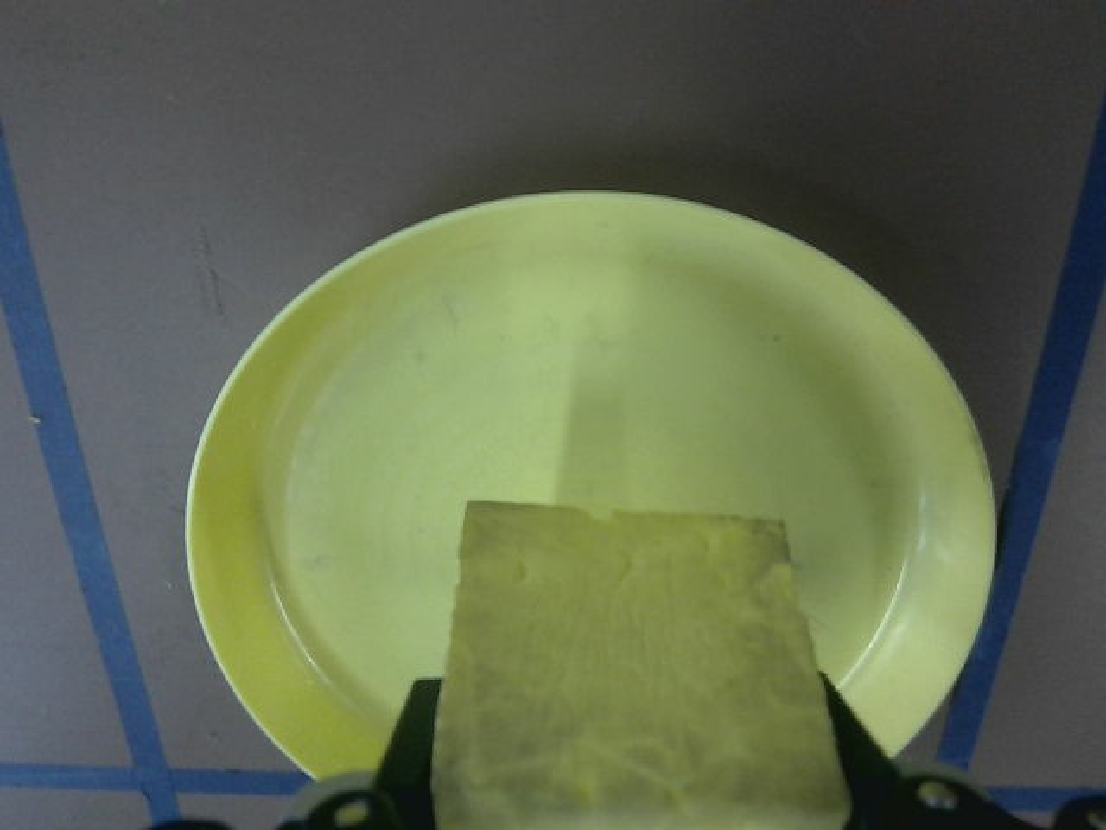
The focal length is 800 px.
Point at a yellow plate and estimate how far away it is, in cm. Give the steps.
Location: (605, 350)
Opposite edges: (189, 496), (983, 460)
Apparent size = √((983 − 189)² + (496 − 460)²) = 795 px
True size ≈ 17.6 cm
Depth = focal length × true size ÷ apparent size = 800 × 17.6 ÷ 795 = 17.7 cm
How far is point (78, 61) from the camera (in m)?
0.163
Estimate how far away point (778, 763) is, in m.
0.117
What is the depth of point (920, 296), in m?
0.179
